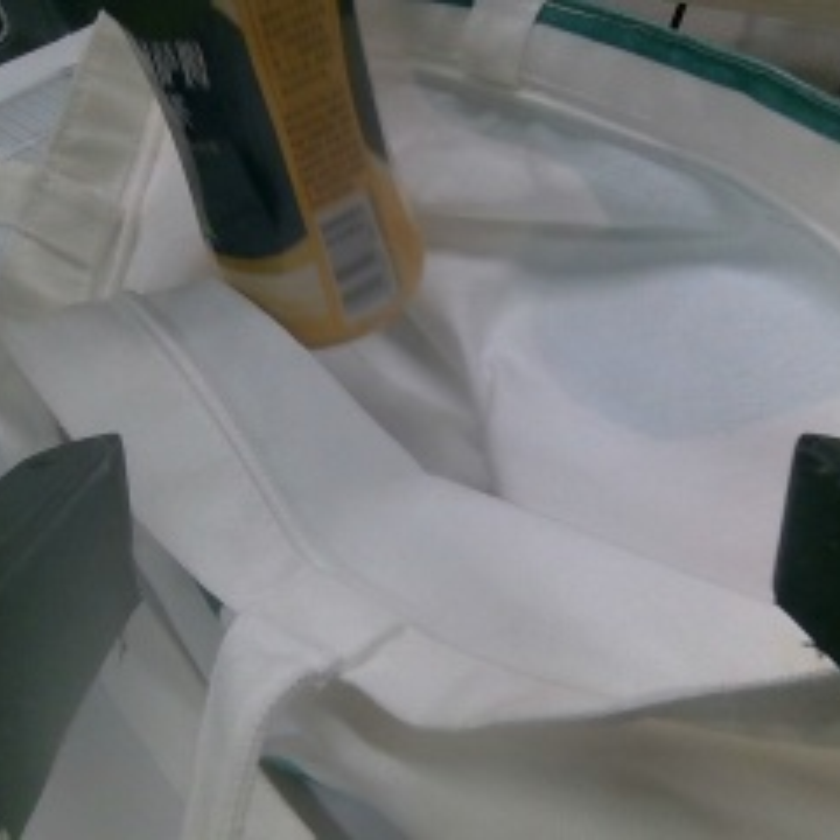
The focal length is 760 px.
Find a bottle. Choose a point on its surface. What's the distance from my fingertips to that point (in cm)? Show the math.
Where the fingertips would meet: at (446, 477), depth ≈ 11.2 cm
Bottle: at (257, 68), depth ≈ 16.6 cm
Forward = object depth - fingertip depth = 16.6 - 11.2 = 5.4 cm
Right of the fingertips ≈ -3.7 cm
Down from the fingertips ≈ -8.6 cm
Total distance = sqrt(forward^2 + right^2 + down^2) = sqrt(5.4^2 + (-3.7)^2 + (-8.6)^2) = 10.8 cm
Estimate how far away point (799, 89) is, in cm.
20.4
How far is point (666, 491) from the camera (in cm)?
20.3
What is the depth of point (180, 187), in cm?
25.1
